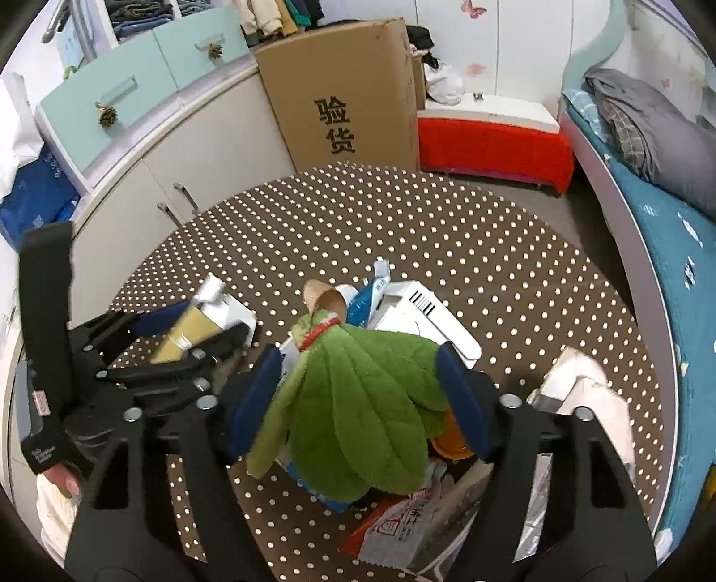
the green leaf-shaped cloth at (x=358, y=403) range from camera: 0.089 m
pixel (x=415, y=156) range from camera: 1.001 m
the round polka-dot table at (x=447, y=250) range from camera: 0.191 m
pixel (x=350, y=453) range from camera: 0.082 m
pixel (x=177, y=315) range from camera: 0.182 m
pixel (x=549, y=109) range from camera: 1.005 m
